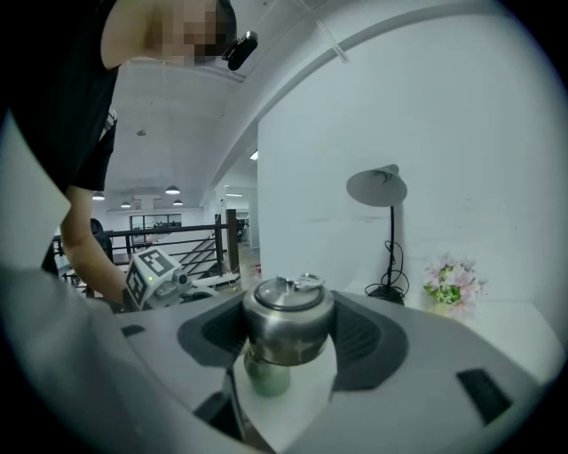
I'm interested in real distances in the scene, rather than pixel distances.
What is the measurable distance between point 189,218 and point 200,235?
3.609 metres

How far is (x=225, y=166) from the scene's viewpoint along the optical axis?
7.794ft

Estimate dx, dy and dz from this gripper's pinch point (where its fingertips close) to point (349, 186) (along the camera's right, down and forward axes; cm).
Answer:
(15.5, -14.8, 19.7)

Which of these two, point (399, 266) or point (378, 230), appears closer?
point (399, 266)

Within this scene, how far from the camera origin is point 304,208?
806 millimetres

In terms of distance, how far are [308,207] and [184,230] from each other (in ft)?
6.410

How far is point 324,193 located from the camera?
69.2 centimetres

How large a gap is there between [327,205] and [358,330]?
0.658 meters

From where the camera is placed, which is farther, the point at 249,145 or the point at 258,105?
the point at 249,145

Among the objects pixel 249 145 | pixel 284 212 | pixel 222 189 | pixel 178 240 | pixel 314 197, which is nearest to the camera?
pixel 314 197

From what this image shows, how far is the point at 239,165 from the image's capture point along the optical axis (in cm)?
383.8

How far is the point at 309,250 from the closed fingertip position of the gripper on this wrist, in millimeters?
704

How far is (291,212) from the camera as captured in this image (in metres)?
0.902

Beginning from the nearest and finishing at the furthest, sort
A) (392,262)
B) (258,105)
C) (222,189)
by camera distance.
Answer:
(392,262)
(258,105)
(222,189)

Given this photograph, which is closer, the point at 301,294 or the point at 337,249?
the point at 301,294

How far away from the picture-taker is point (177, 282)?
18.0 centimetres

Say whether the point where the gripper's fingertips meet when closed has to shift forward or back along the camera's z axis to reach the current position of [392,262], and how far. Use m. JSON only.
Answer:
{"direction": "forward", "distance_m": 0.288}

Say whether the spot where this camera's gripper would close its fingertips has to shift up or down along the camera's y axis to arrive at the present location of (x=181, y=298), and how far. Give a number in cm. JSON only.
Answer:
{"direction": "down", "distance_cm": 8.0}

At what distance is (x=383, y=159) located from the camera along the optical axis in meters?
0.445

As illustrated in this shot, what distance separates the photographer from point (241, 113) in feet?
4.869

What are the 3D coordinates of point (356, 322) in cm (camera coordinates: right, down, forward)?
(4.1, 5.9, 6.5)

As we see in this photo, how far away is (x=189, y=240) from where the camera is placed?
209.9 cm

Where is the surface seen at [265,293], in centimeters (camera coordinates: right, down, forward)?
(-1.6, 4.7, 8.6)

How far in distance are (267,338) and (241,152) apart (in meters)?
2.349

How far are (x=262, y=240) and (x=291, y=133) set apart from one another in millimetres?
942

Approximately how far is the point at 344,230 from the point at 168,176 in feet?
19.390

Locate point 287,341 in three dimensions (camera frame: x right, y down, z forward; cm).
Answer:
(-0.1, 7.7, 7.1)
